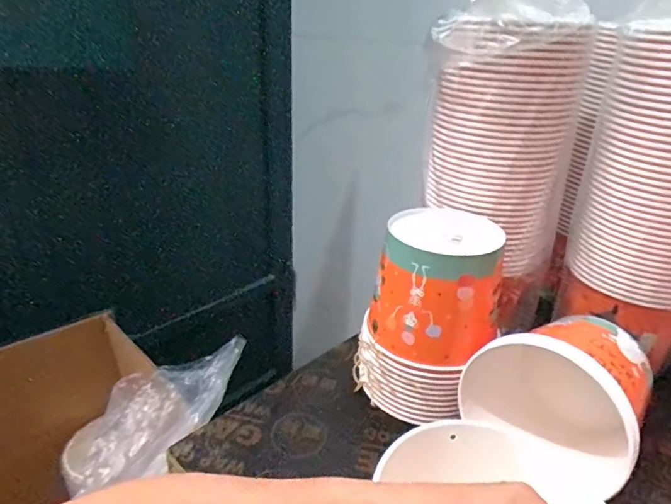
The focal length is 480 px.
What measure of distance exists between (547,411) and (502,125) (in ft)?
1.098

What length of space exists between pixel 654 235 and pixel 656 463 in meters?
0.256

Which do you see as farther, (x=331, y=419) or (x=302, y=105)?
(x=302, y=105)

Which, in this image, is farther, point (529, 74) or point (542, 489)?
point (529, 74)

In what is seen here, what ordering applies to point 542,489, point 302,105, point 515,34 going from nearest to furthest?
1. point 542,489
2. point 515,34
3. point 302,105

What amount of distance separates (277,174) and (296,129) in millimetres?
158

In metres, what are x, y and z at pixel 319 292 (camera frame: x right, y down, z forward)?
(-0.056, 0.142, 1.665)

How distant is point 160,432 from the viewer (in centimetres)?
70.6

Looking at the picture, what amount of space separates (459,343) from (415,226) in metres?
0.140

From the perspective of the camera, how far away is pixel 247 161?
1420 millimetres

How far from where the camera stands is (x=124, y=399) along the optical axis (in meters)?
0.770

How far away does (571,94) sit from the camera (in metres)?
0.545

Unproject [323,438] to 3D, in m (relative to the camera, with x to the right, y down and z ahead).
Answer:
(-0.014, 0.215, 0.549)

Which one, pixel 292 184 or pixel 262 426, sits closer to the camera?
pixel 262 426

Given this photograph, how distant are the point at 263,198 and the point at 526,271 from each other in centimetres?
105.6

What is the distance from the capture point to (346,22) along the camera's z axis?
140.7cm

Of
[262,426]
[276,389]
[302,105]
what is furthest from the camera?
[302,105]

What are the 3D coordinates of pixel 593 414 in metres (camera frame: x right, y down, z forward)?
(0.291, 0.183, 0.536)

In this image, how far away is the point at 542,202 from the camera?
585 millimetres

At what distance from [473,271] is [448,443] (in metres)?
0.181

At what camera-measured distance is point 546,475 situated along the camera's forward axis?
37.3cm

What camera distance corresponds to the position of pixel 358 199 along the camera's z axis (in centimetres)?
155.5

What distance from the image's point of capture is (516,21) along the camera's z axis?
489 millimetres
